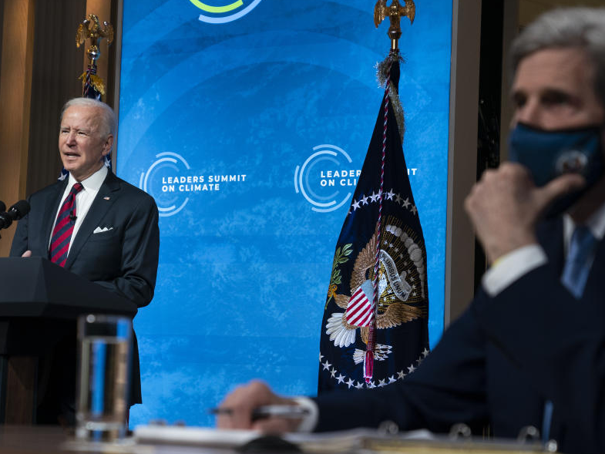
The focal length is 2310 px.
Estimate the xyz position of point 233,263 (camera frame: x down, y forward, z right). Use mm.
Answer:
(183, 11462, -340)

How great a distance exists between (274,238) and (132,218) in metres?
3.07

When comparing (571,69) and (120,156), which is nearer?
(571,69)

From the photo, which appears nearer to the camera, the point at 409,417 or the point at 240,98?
the point at 409,417

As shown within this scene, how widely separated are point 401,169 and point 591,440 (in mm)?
7267

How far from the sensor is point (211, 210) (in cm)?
1160

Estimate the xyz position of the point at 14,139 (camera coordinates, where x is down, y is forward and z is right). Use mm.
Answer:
(-473, 12556, -1565)

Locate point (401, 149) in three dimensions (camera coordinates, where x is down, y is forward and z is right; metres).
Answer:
(-0.33, 9.74, 0.42)

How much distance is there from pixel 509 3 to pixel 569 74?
426 inches

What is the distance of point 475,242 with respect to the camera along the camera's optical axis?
11233mm

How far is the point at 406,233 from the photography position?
9.63 metres

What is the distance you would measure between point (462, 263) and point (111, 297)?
3.58 m

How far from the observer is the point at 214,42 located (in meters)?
11.8

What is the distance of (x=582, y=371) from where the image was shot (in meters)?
2.43

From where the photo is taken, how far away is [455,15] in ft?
33.9

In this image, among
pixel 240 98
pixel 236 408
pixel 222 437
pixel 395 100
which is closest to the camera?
pixel 222 437

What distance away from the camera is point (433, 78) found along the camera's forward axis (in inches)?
409

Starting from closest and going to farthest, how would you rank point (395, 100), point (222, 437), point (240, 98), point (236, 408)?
1. point (222, 437)
2. point (236, 408)
3. point (395, 100)
4. point (240, 98)

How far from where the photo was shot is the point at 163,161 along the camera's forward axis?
39.1 ft

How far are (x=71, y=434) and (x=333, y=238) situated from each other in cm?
803

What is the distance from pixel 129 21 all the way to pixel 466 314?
9.05 m

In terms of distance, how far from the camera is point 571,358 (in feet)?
8.04

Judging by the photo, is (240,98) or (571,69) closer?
(571,69)
